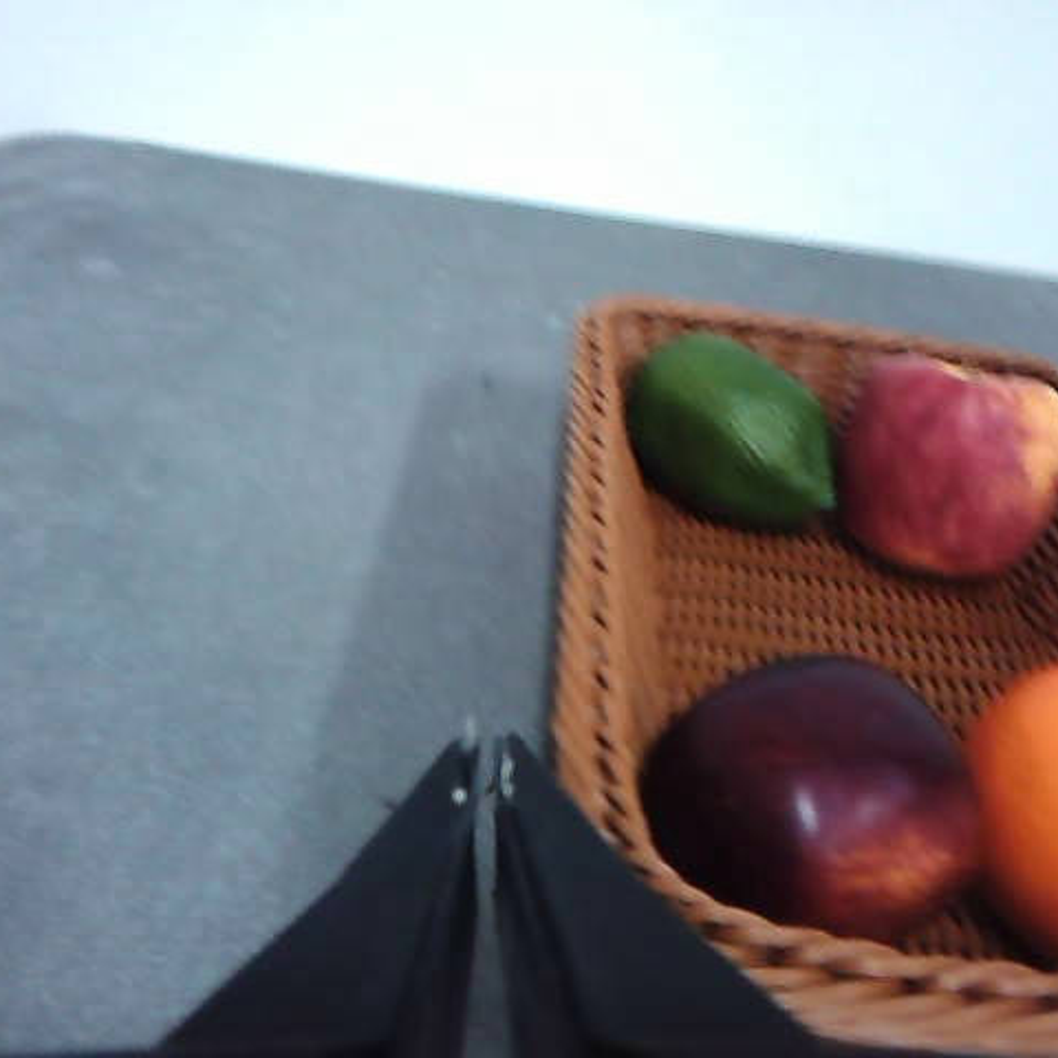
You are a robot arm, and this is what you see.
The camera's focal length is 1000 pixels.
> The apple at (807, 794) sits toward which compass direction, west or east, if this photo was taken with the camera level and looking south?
west
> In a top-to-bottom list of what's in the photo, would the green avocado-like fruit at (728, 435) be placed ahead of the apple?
yes
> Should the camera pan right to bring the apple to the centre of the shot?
yes
